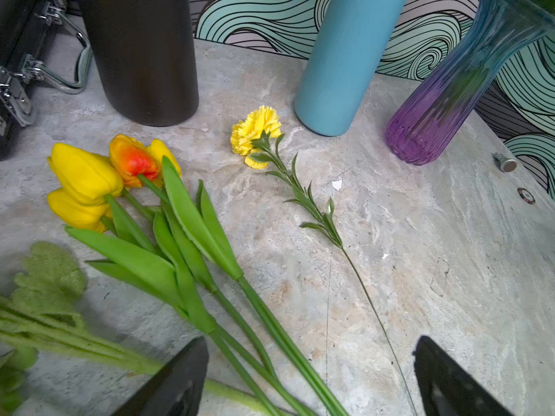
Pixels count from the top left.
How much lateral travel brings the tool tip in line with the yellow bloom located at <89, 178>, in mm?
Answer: 164 millimetres left
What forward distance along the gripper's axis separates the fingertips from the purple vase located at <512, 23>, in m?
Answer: 0.261 metres
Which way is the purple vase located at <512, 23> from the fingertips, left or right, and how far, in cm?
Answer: 22.8 centimetres right
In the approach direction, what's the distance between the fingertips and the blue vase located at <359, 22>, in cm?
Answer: 26.5 centimetres
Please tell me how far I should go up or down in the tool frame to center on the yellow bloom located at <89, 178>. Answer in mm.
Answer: 31 millimetres up
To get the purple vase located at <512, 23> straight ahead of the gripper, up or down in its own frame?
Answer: up
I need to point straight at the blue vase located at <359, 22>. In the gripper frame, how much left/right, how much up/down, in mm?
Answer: 57 millimetres right; 149 millimetres up
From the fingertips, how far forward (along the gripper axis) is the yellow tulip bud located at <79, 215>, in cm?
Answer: 10.4 centimetres
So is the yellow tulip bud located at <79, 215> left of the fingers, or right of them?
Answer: left
